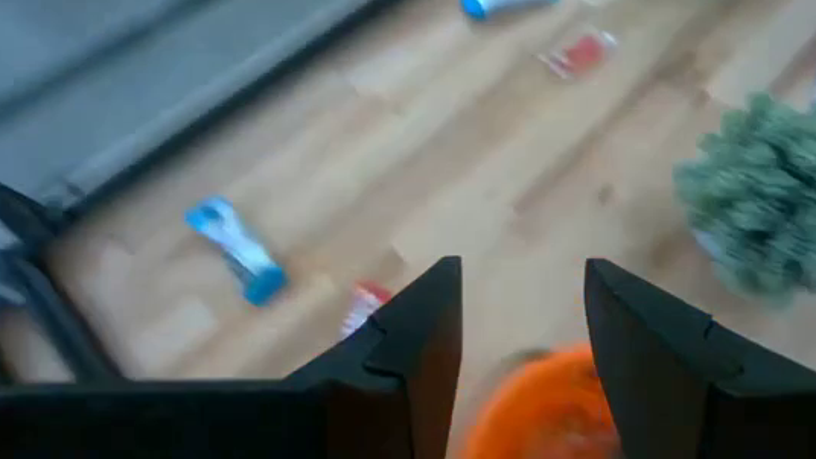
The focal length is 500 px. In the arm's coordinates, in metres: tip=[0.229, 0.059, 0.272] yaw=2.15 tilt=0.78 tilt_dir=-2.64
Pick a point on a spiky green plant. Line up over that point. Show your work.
Spiky green plant: at (789, 187)
Going straight down, the gripper lands at: (468, 375)
Gap right in the picture ~ 0.191 m
Gap up in the picture ~ 0.100 m
Picture right, in the arm's axes = (cos(yaw), sin(yaw)) = (cos(2.15), sin(2.15)) = (-0.547, 0.837)
Picture up, in the arm's axes = (-sin(yaw), cos(yaw)) = (-0.837, -0.547)
Move = gap right * picture right + gap up * picture up = 0.191 * (-0.547, 0.837) + 0.100 * (-0.837, -0.547) = (-0.188, 0.105) m
Target = tip + move = (0.229, 0.059) + (-0.188, 0.105) = (0.041, 0.164) m
Length of the move = sqrt((-0.188)**2 + 0.105**2) = 0.215 m
Already lined up (within 0.02 m)? 0.215 >= 0.02, so no
